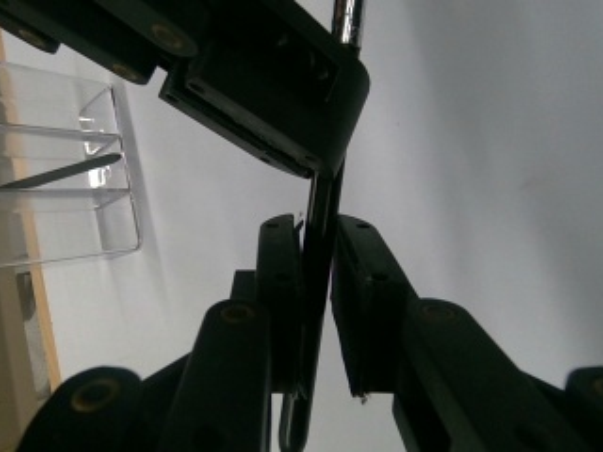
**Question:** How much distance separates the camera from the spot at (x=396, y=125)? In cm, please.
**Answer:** ~17.1 centimetres.

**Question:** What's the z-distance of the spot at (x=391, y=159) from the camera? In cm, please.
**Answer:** ~17.4 centimetres.

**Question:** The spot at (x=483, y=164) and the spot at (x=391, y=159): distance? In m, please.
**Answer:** ~0.036 metres.

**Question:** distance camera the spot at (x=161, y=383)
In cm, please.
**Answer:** ~6.2 centimetres.

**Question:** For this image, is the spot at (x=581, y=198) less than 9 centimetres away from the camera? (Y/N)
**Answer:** N.

